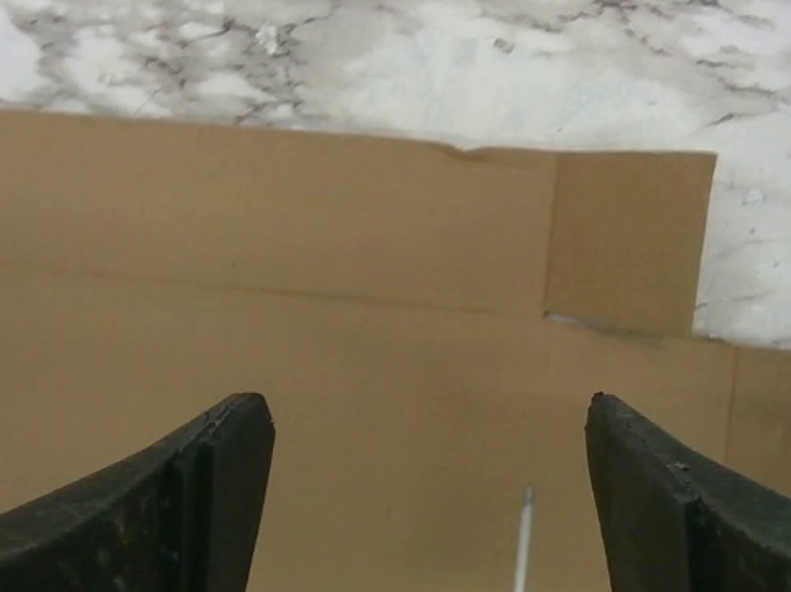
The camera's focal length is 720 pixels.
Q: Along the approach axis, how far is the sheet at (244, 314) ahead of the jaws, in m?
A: It's 0.094 meters.
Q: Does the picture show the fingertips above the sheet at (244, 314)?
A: No.
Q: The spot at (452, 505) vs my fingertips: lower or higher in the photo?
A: In the photo, the spot at (452, 505) appears lower than the fingertips.
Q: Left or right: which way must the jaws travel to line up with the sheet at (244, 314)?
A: From what I can see, left.
